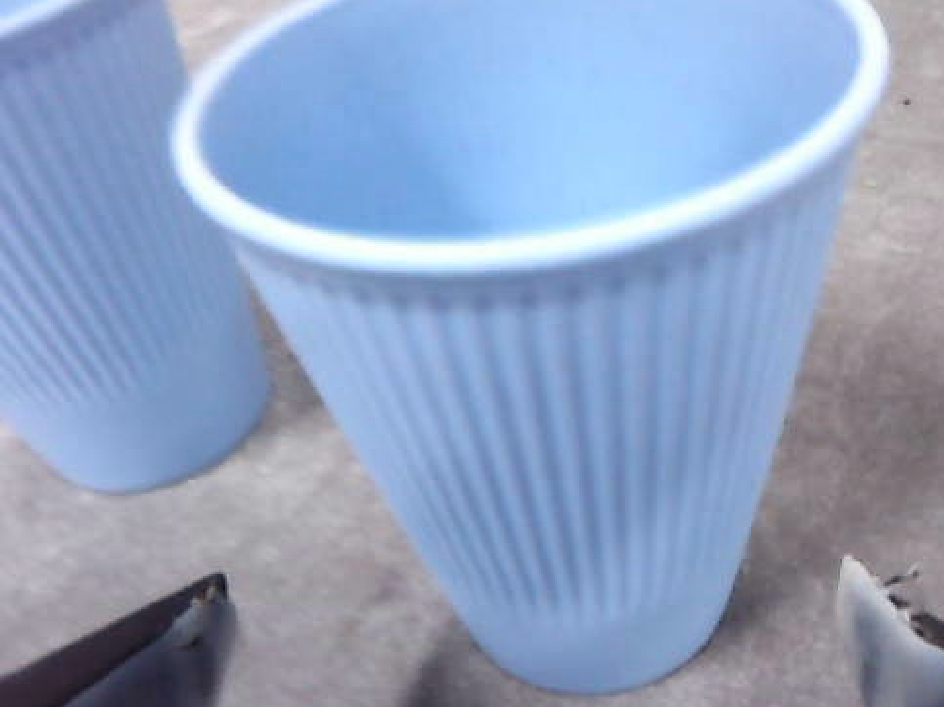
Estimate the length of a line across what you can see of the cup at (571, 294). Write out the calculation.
Real size ≈ 7.4 cm
Edges: (180, 177), (796, 362)
Size in pixels = √((796 − 180)² + (362 − 177)²) = 643 px
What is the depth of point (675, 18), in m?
0.130
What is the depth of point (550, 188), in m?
0.153
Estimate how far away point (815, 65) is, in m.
0.109
